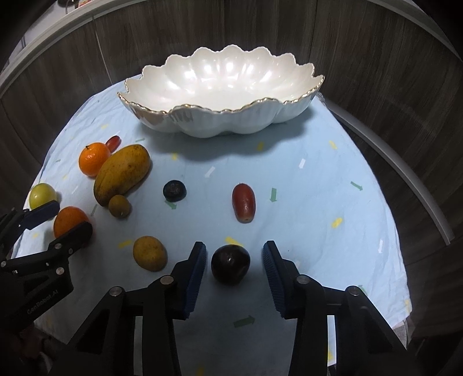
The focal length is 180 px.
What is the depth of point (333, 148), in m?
0.188
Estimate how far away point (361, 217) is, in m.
0.140
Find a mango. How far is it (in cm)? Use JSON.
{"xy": [121, 173], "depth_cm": 14.4}
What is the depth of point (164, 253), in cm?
12.4
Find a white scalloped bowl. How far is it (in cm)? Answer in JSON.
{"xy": [219, 95], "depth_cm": 25.0}
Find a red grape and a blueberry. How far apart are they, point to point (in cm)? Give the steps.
Red grape: at (244, 202), depth ≈ 14.1 cm
Blueberry: at (174, 190), depth ≈ 15.2 cm
Difference across the image ≈ 6.2 cm
Depth difference = 15.2 − 14.1 = 1.1 cm
Straight-line distance = √(difference across the image² + depth difference²) = √(6.2² + 1.1²) = 6.3 cm
